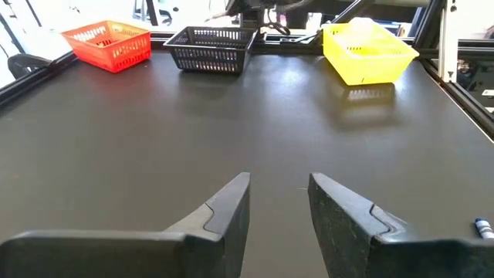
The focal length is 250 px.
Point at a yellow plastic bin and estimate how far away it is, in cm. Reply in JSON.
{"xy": [359, 49], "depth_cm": 51.0}
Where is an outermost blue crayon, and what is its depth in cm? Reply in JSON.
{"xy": [481, 222], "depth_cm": 22.1}
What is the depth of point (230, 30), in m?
0.53
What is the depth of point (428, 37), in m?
0.48
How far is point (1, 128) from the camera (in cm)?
34.7
